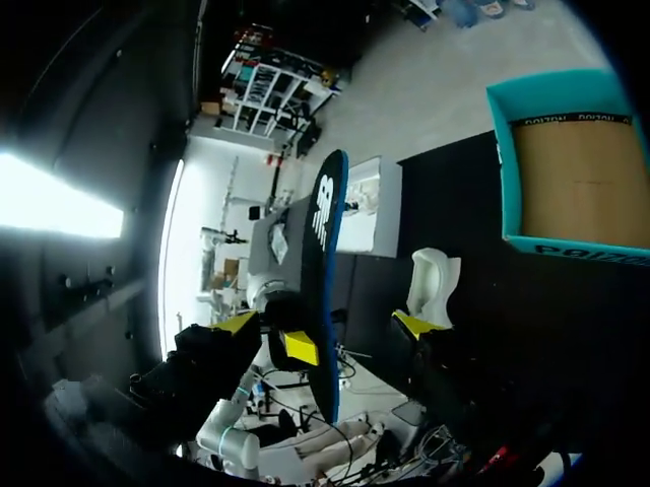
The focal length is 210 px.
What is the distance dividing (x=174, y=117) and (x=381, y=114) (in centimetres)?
456.0

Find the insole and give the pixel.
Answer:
(323,255)

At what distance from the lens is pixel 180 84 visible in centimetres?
253.4

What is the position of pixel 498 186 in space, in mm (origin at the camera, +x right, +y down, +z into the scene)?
(377, -118, 353)

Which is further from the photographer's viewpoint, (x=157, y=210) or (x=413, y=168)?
(x=157, y=210)

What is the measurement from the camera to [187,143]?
388.9 cm

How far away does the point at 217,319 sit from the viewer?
1.648 metres

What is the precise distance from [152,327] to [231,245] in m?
2.911

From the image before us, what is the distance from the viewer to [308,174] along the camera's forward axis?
11.416 feet

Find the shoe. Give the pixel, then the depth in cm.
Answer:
(431,279), 42.9 cm

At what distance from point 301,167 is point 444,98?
2.943m

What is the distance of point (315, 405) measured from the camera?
2219 millimetres

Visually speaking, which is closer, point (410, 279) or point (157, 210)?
point (410, 279)

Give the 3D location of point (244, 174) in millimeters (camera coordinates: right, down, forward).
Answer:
(-1901, -1501, 4526)

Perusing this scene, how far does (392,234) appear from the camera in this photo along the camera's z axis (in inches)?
23.81

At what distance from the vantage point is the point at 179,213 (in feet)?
12.810

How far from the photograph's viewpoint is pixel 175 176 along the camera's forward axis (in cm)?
378.8

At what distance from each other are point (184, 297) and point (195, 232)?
1.492 meters

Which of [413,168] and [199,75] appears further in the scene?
[199,75]
